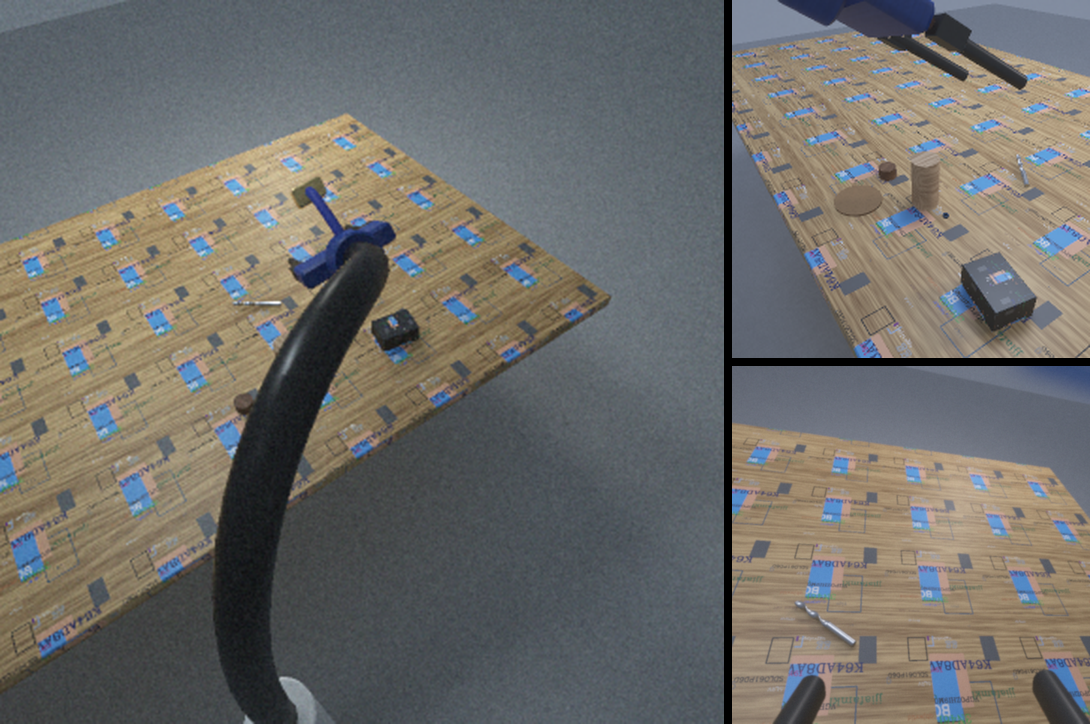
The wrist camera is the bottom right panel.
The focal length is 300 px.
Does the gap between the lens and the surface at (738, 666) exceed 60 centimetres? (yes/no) No
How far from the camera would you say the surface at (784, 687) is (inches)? 14.1 inches
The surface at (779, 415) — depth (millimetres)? 2327 millimetres
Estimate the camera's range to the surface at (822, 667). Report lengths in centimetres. 38.2 centimetres
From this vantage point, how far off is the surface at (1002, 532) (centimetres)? 64.7 centimetres
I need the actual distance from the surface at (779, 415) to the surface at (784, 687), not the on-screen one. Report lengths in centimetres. 242.1 centimetres
